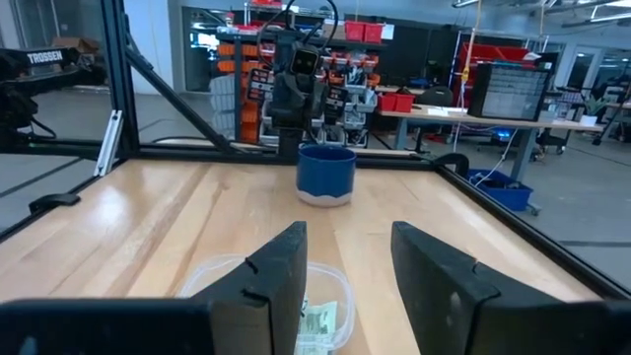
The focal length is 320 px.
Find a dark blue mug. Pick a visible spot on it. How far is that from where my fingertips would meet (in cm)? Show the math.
Where the fingertips would meet: at (348, 235), depth ≈ 10.9 cm
Dark blue mug: at (325, 174), depth ≈ 52.4 cm
Ahead = object depth − fingertip depth = 52.4 − 10.9 = 41.5 cm
Right of the fingertips ≈ 0.4 cm
Down from the fingertips ≈ -3.1 cm
Total distance = √(ahead² + right² + down²) = √(41.5² + 0.4² + (-3.1)²) = 41.6 cm
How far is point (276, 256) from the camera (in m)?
0.08
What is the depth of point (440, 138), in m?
4.64
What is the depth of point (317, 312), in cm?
30.7
